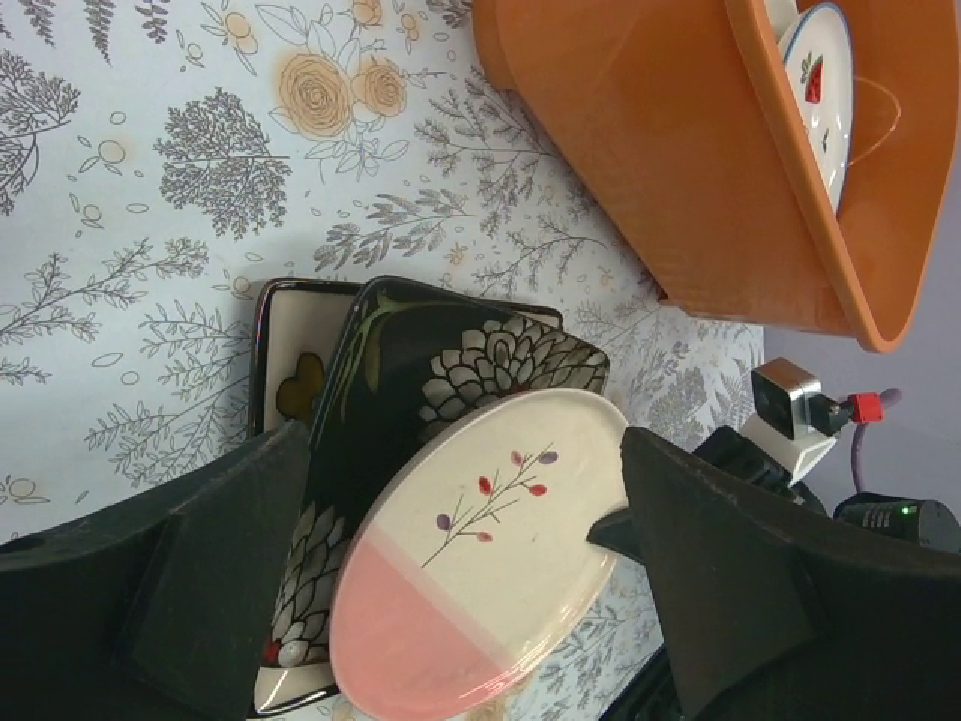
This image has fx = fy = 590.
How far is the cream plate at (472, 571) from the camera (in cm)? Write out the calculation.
Real span ≈ 20.2 cm
Edges: (345, 691), (621, 415)
Span in pixels = sqrt((621 - 345)^2 + (691 - 415)^2) = 390 px
Depth = focal length * real span / span in pixels = 590 * 20.2 / 390 = 30.6 cm
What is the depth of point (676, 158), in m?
0.323
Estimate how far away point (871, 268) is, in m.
0.466
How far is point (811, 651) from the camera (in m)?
0.068
